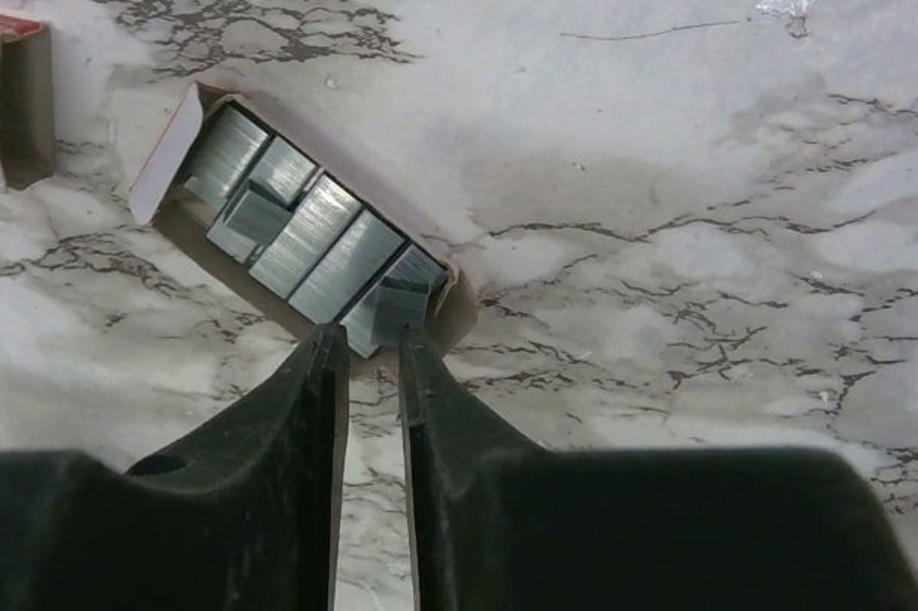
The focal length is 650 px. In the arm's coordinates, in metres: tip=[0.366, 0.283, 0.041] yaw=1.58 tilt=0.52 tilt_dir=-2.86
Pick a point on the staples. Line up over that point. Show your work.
Staples: pixel (303, 229)
Spot straight below the gripper: (384, 306)
Error right in the picture: about -0.020 m
Error up in the picture: about 0.020 m
Picture right, in the arm's axes = (cos(yaw), sin(yaw)) = (cos(1.58), sin(1.58)) = (-0.009, 1.000)
Picture up, in the arm's axes = (-sin(yaw), cos(yaw)) = (-1.000, -0.009)
Move = error right * picture right + error up * picture up = -0.020 * (-0.009, 1.000) + 0.020 * (-1.000, -0.009) = (-0.020, -0.020) m
Goal = tip + move = (0.366, 0.283) + (-0.020, -0.020) = (0.346, 0.263) m
Distance to move = sqrt((-0.020)^2 + (-0.020)^2) = 0.028 m
Lined up before the move (within 0.02 m)? 0.028 >= 0.02, so no
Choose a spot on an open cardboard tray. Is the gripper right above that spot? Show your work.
Open cardboard tray: pixel (157, 169)
Spot straight below the gripper: (384, 306)
Error right in the picture: about -0.054 m
Error up in the picture: about 0.035 m
Picture right, in the arm's axes = (cos(yaw), sin(yaw)) = (cos(1.58), sin(1.58)) = (-0.009, 1.000)
Picture up, in the arm's axes = (-sin(yaw), cos(yaw)) = (-1.000, -0.009)
Move = error right * picture right + error up * picture up = -0.054 * (-0.009, 1.000) + 0.035 * (-1.000, -0.009) = (-0.035, -0.054) m
Goal = tip + move = (0.366, 0.283) + (-0.035, -0.054) = (0.331, 0.229) m
Distance to move = sqrt((-0.035)^2 + (-0.054)^2) = 0.064 m
Lined up (within 0.02 m)? 0.064 >= 0.02, so no
